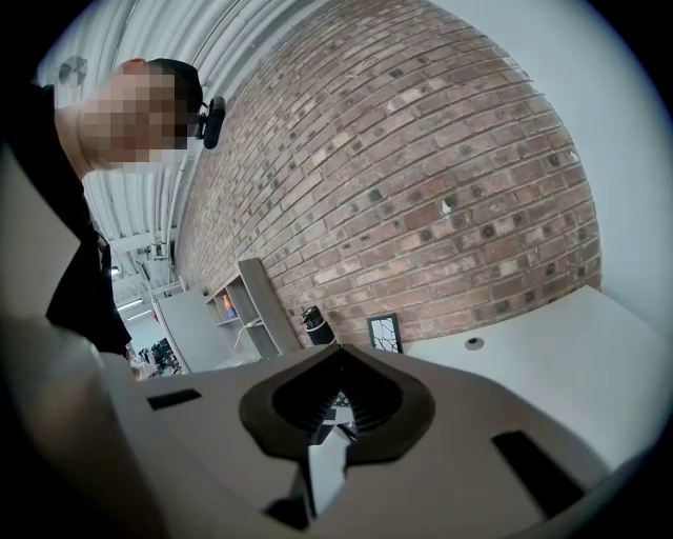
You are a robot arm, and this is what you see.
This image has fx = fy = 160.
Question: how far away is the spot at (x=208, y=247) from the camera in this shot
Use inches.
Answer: 46.8 inches.

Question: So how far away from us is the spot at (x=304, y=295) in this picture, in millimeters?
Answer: 715 millimeters.

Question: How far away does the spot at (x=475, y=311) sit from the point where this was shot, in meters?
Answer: 0.397 meters.

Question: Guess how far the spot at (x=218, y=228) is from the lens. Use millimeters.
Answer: 1005 millimeters.

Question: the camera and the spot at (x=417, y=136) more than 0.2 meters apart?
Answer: Yes.

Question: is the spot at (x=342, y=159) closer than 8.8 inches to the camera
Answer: No.

